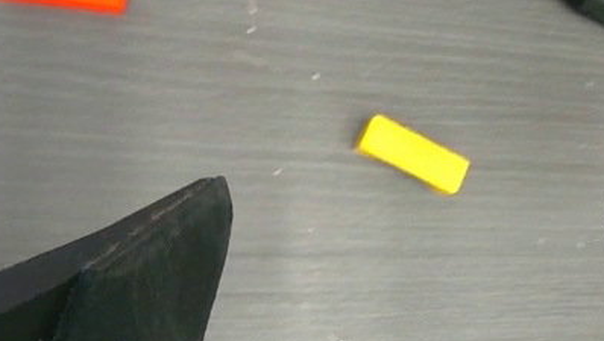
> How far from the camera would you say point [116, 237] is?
~4.3 inches
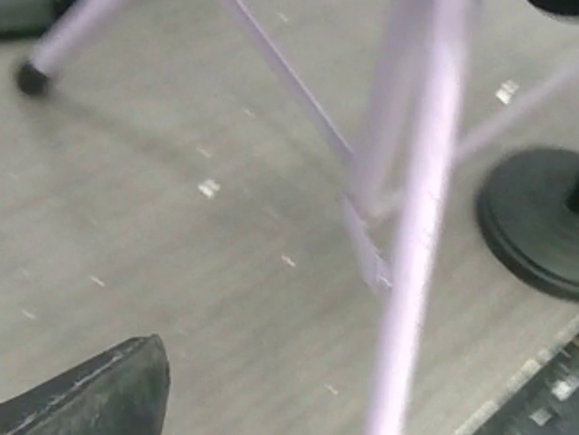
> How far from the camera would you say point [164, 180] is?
~17.1 inches
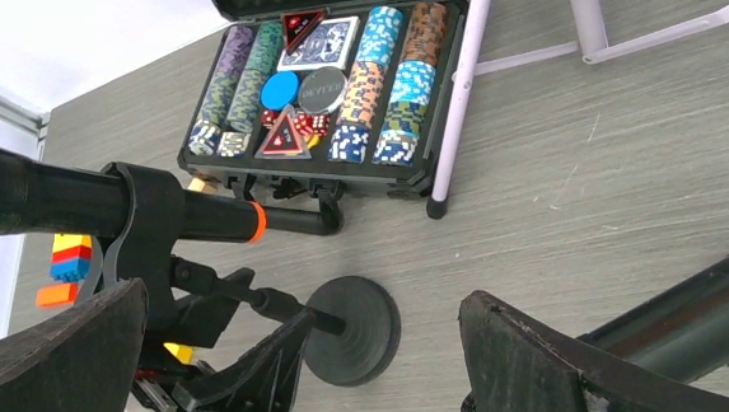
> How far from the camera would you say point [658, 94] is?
~19.8 inches
